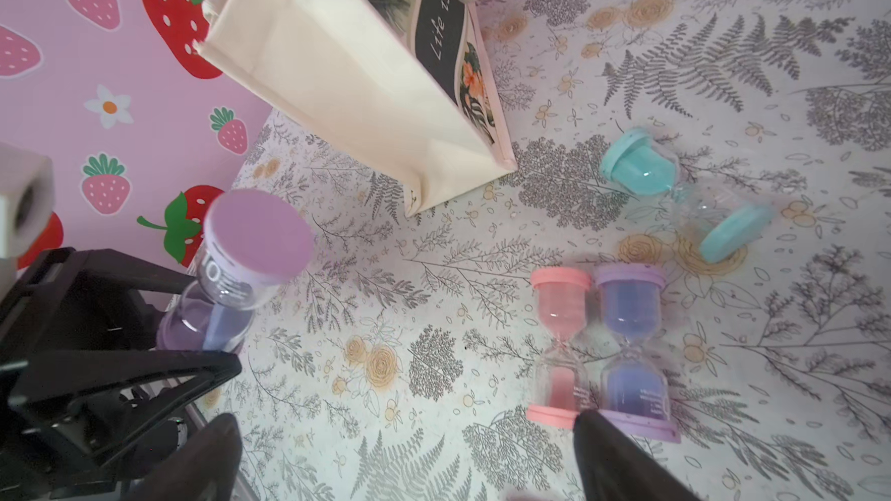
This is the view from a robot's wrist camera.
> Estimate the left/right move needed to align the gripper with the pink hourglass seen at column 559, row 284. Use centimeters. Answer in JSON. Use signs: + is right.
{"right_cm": 11.5}
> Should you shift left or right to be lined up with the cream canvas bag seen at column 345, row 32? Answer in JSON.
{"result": "left"}
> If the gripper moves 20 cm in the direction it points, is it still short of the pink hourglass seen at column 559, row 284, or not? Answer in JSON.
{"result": false}
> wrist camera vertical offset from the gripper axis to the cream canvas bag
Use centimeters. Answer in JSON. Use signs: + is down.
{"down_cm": -10.4}
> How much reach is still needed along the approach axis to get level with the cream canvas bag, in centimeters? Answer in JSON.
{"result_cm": 21.2}
